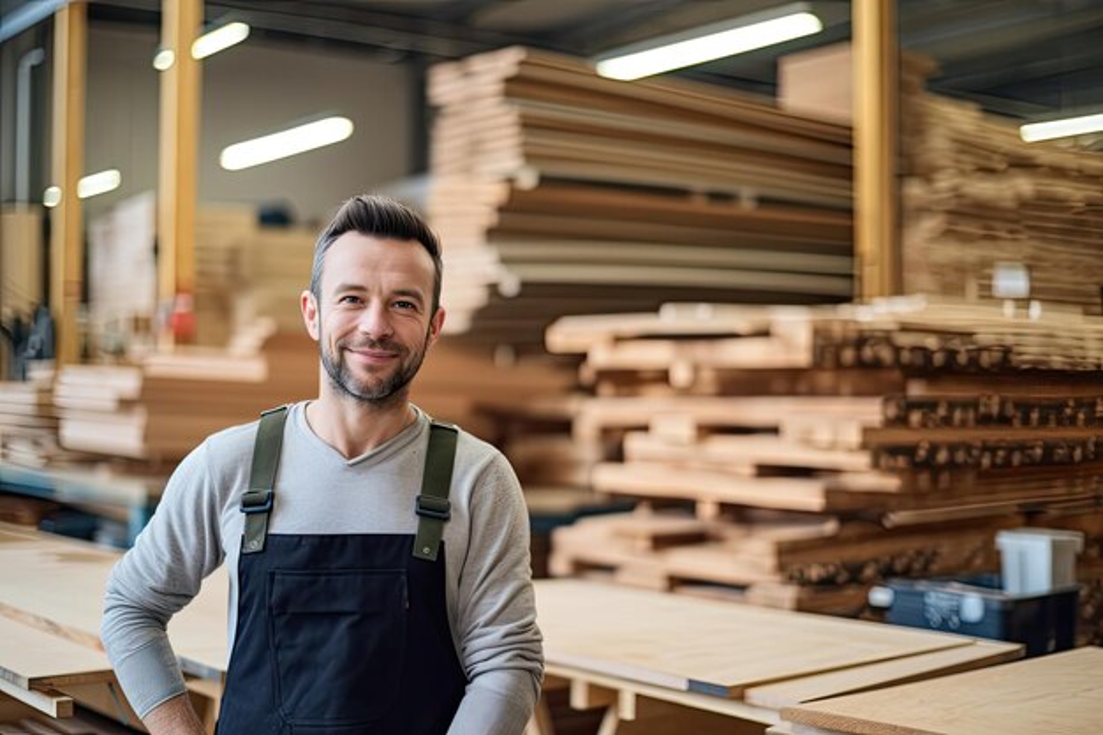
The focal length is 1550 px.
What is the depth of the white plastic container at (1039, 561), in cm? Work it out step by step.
Endpoints: (995, 544), (1083, 544)
Actual size ≈ 25.2 cm
Apparent size = 1083 - 995 = 88 px
Depth = focal length * actual size / apparent size = 1550 * 25.2 / 88 = 443.9 cm
